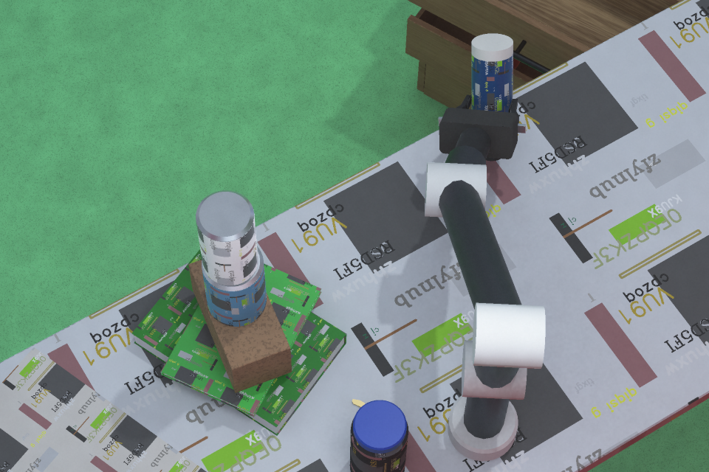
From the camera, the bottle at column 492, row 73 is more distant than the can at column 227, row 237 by 0.3 meters.
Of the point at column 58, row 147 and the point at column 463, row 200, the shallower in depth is the point at column 463, row 200.
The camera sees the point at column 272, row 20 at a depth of 3.5 meters.
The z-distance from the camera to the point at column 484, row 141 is 2.2 meters.
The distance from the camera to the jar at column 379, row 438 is 2.1 meters.
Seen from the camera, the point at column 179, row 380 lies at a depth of 2.2 meters.
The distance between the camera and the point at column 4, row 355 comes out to 3.2 meters.
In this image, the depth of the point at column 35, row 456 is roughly 2.2 meters.
